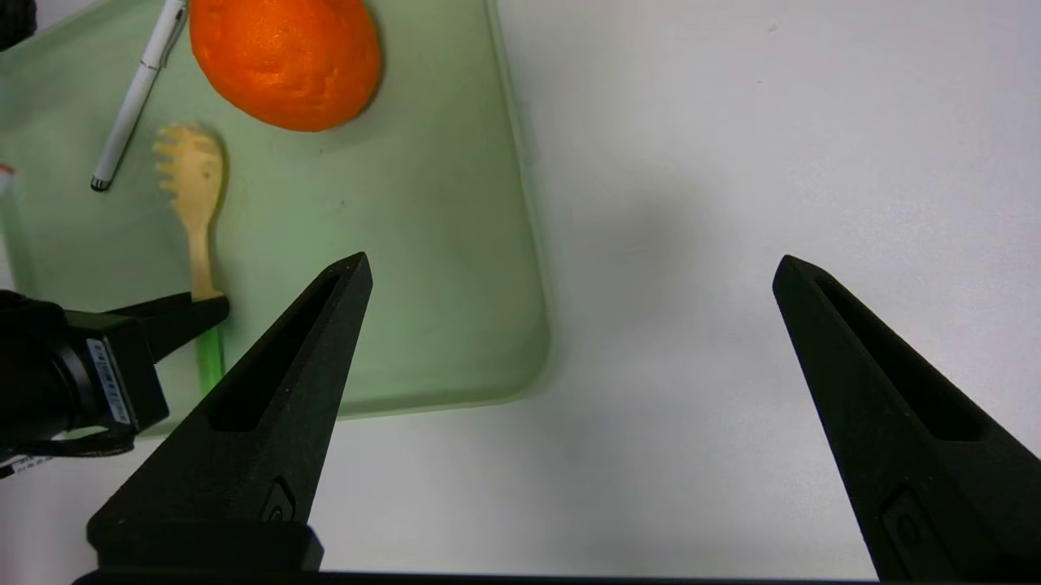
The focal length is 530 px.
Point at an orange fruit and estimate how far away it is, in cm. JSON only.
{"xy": [287, 51], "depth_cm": 21.5}
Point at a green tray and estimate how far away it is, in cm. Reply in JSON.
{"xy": [395, 185], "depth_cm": 27.7}
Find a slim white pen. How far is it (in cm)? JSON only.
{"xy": [142, 82], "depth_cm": 31.5}
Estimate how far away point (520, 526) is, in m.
0.28
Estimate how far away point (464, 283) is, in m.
0.27
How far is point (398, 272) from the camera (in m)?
0.28
